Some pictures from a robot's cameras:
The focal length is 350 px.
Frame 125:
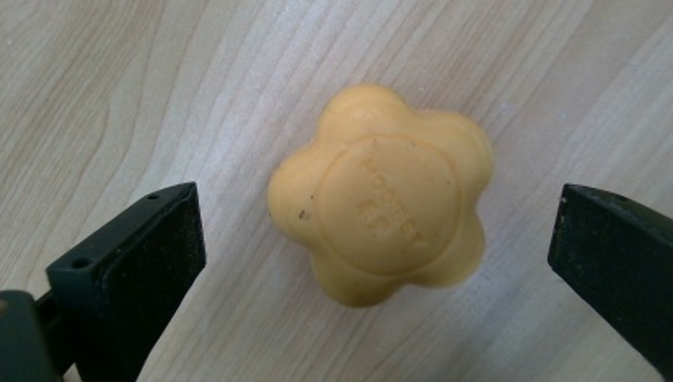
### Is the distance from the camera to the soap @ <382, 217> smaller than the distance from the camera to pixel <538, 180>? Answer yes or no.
Yes.

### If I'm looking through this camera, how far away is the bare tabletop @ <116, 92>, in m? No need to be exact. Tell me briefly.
It's roughly 0.12 m from the lens.

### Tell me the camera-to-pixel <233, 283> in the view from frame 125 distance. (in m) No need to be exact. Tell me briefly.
About 0.13 m.

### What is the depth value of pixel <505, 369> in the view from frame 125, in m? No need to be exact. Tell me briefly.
0.14 m.

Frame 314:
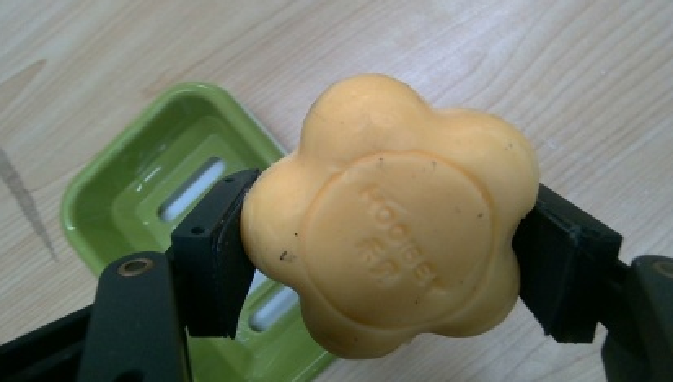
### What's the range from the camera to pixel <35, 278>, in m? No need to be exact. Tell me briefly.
Its depth is about 0.19 m.

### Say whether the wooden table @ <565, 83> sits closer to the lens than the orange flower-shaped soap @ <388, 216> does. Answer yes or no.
No.

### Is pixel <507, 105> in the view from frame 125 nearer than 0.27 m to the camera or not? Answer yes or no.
Yes.

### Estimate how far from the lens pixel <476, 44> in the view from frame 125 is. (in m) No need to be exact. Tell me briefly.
Around 0.12 m.

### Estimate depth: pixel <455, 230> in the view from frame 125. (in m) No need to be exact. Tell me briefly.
Looks like 0.09 m.

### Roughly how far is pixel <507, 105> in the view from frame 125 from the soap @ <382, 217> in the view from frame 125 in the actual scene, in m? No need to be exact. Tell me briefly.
Around 0.06 m.

